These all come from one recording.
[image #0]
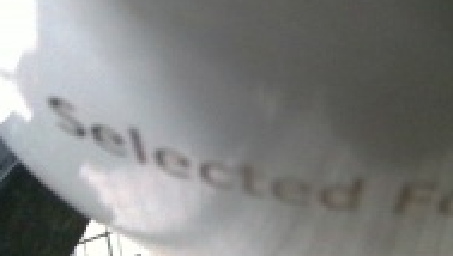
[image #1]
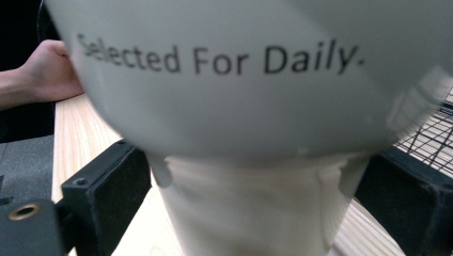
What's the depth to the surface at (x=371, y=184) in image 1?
It's roughly 0.080 m from the lens.
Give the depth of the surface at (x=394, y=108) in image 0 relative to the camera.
0.038 m, roughly.
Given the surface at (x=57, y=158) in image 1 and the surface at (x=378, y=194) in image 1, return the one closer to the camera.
The closer one is the surface at (x=378, y=194) in image 1.
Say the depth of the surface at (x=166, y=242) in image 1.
0.177 m.
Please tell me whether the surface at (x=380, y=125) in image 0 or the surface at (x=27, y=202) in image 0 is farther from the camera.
I think the surface at (x=27, y=202) in image 0.
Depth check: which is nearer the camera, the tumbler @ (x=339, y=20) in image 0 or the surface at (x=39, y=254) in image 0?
The tumbler @ (x=339, y=20) in image 0 sits closer.
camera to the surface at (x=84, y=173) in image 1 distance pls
Close to 0.064 m.
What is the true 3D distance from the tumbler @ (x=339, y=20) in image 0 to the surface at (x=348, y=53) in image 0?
I'd say 0.003 m.
